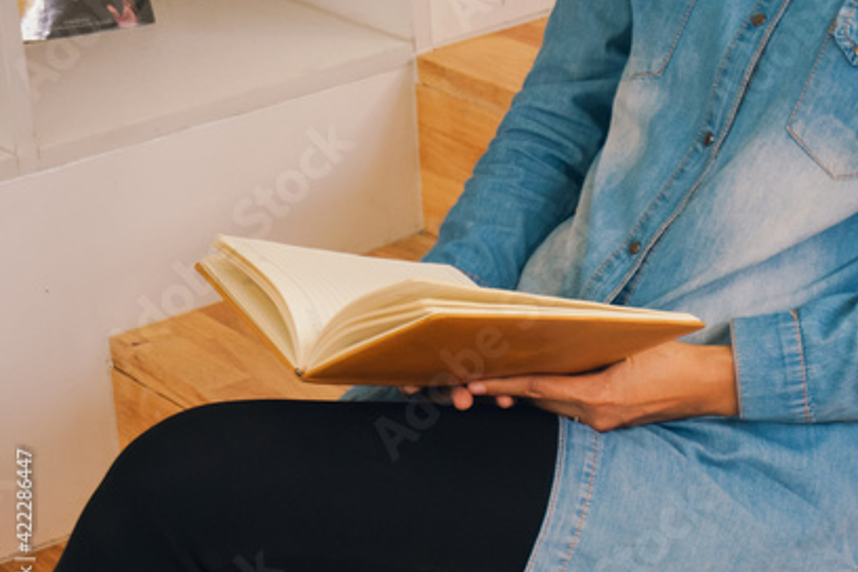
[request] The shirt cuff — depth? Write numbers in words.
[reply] One hundred twenty-eight centimetres
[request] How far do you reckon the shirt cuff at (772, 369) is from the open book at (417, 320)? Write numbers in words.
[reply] Twenty-six centimetres
